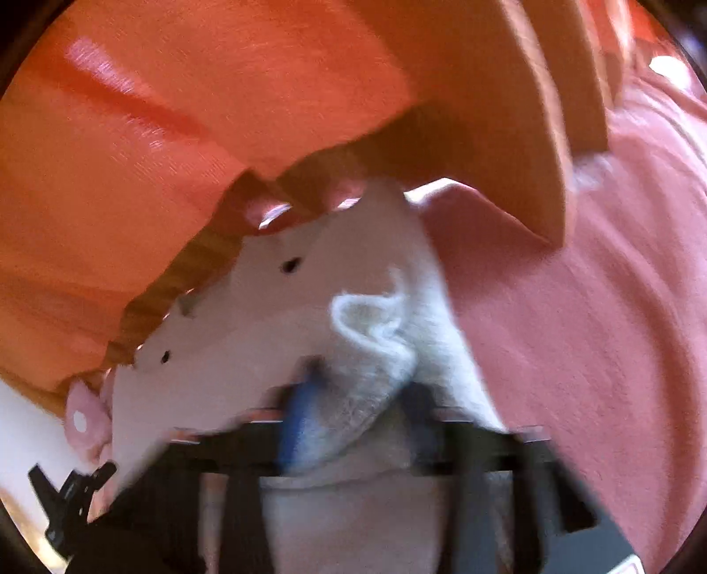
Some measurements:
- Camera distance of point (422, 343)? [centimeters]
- 12.4 centimeters
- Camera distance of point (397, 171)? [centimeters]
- 18.9 centimeters
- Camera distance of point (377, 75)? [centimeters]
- 12.2 centimeters
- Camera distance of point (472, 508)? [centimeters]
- 4.6 centimeters
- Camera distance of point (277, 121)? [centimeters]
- 14.4 centimeters
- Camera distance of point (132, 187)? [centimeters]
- 17.9 centimeters
